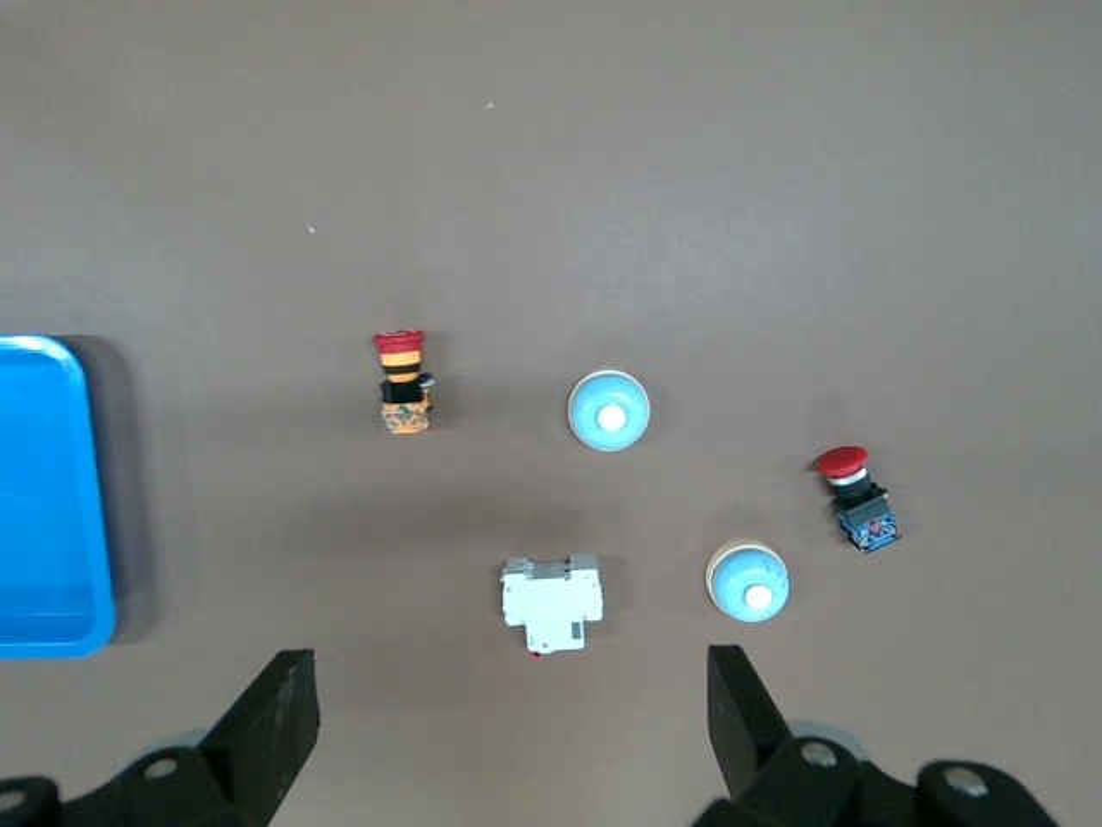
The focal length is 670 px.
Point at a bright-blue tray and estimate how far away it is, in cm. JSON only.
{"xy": [55, 572], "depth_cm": 56.4}
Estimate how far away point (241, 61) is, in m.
0.50
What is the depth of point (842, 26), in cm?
48.4
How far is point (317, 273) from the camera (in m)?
0.52
